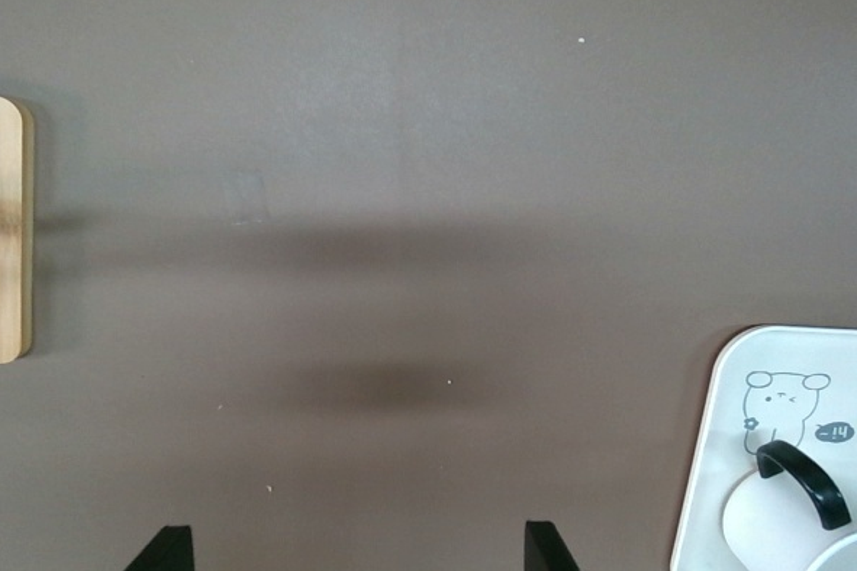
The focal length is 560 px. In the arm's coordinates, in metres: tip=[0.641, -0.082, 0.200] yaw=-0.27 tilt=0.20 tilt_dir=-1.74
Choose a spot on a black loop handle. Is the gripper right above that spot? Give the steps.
Black loop handle: pixel (777, 455)
Spot straight below the gripper: (375, 328)
Error right in the image ≈ 0.254 m
Error up in the image ≈ -0.079 m
Image right, in the arm's axes = (cos(yaw), sin(yaw)) = (cos(-0.27), sin(-0.27)) = (0.964, -0.267)
Image up, in the arm's axes = (-sin(yaw), cos(yaw)) = (0.267, 0.964)
Move = error right × image right + error up × image up = 0.254 × (0.964, -0.267) + (-0.079) × (0.267, 0.964) = (0.224, -0.144) m
Goal = tip + move = (0.641, -0.082) + (0.224, -0.144) = (0.865, -0.226) m
Length of the move = √(0.224² + (-0.144)²) = 0.266 m
Lined up (within 0.02 m)? 0.266 ≥ 0.02, so no
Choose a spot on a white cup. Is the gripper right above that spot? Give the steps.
White cup: pixel (788, 526)
Spot straight below the gripper: (375, 328)
Error right in the image ≈ 0.258 m
Error up in the image ≈ -0.122 m
Image right, in the arm's axes = (cos(yaw), sin(yaw)) = (cos(-0.27), sin(-0.27)) = (0.964, -0.267)
Image up, in the arm's axes = (-sin(yaw), cos(yaw)) = (0.267, 0.964)
Move = error right × image right + error up × image up = 0.258 × (0.964, -0.267) + (-0.122) × (0.267, 0.964) = (0.216, -0.186) m
Goal = tip + move = (0.641, -0.082) + (0.216, -0.186) = (0.857, -0.268) m
Length of the move = √(0.216² + (-0.186)²) = 0.285 m
Lined up (within 0.02 m)? 0.285 ≥ 0.02, so no
